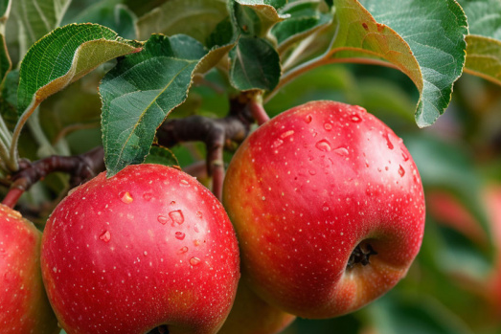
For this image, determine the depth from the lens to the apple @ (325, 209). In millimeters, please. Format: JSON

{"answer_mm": 355}

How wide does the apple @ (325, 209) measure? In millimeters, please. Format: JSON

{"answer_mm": 72}

